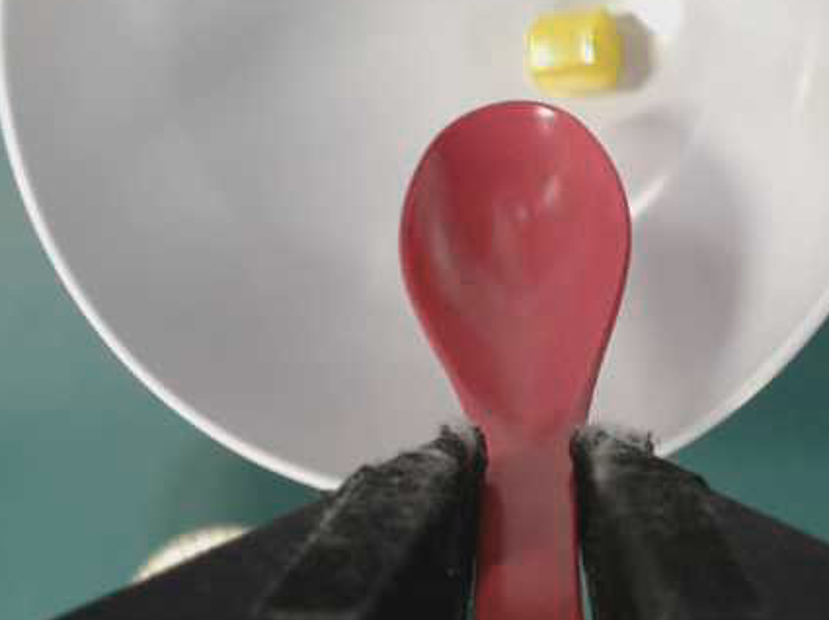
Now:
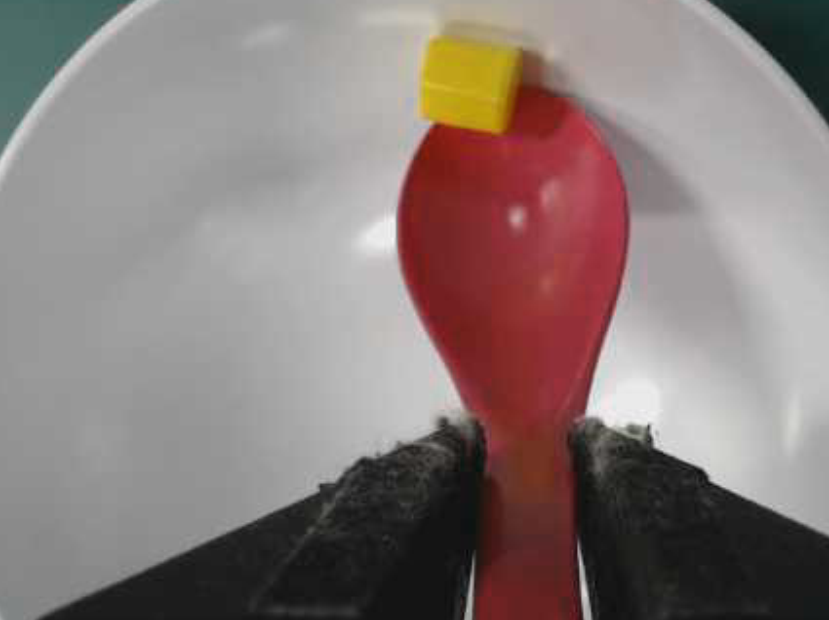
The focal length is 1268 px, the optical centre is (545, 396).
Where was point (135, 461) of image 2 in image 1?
[163, 11]
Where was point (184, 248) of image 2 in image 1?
out of view
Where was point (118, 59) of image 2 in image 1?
out of view
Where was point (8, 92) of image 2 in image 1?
out of view
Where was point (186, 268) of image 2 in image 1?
out of view
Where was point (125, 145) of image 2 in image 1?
out of view
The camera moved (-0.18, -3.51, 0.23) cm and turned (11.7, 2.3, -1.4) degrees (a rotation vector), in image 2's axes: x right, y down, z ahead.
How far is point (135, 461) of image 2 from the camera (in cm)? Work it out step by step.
Match in image 1: (163, 11)
Lens distortion: small
Corrected for the turn = (163, 11) rotated by (-11.7, -2.3, 1.4) degrees = (129, 268)
Shift in y = 268 - 461 = -193 px
Pixels from centre = 268 - 396 = -128 px
Depth = (focal length · move down - pixels from centre · move ahead) / shift = (1268 · (-3.51) - (-128) · 0.23) / (-193) = (-4450.68 - (-29.44)) / (-193) = -4421.24 / (-193) = 22.9 cm
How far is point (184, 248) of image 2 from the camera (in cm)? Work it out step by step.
Match in image 1: out of view, so can't triangulate
Depth ≈ 23.2 cm
